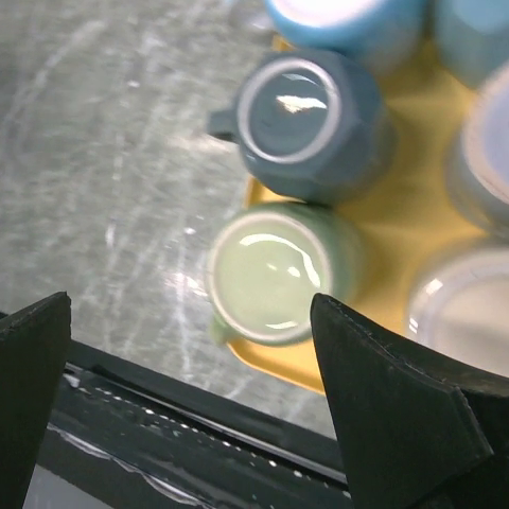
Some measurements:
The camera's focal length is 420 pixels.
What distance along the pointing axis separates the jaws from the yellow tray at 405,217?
11.2 cm in the pointing direction.
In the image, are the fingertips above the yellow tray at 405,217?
No.
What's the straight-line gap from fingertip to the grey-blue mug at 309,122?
10.1 cm, roughly.
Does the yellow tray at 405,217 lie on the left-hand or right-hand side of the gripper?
Hmm, right.
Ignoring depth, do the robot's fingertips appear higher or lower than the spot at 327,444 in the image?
The robot's fingertips are higher in the image.
